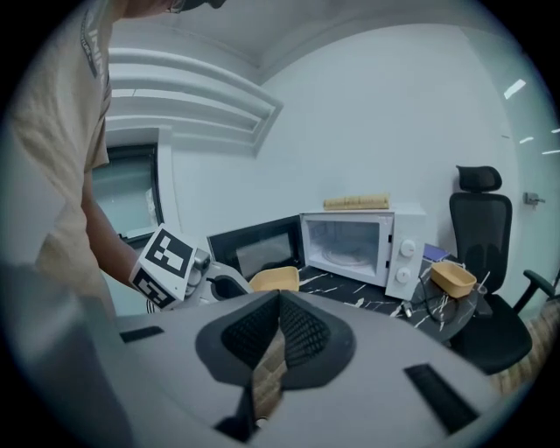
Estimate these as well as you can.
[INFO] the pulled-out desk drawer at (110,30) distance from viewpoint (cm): no pulled-out desk drawer in this image
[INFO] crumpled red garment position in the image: no crumpled red garment in this image
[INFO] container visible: yes
